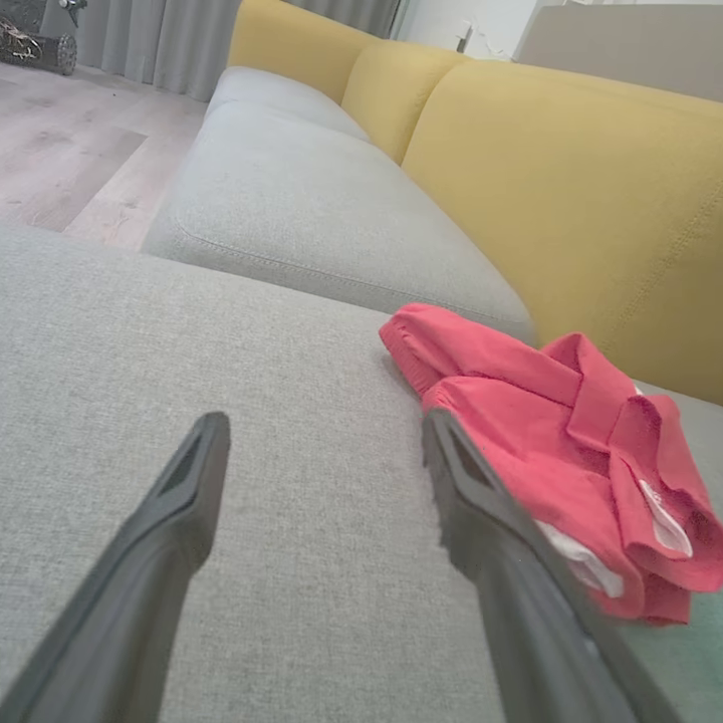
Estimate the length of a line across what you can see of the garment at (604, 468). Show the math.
True size: about 17.5 cm
Edge pixels: (475, 323), (713, 590)
Size in the image = sqrt((713 - 475)^2 + (590 - 323)^2) = 358 px
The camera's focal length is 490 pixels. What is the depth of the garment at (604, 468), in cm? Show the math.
Depth = focal length * true size / size in the image = 490 * 17.5 / 358 = 24.0 cm
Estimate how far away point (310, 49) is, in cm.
245.0
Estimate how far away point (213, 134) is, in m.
0.99
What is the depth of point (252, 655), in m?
0.18
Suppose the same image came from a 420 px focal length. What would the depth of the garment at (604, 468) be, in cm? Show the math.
Depth = focal length * true size / size in the image = 420 * 17.5 / 358 = 20.5 cm
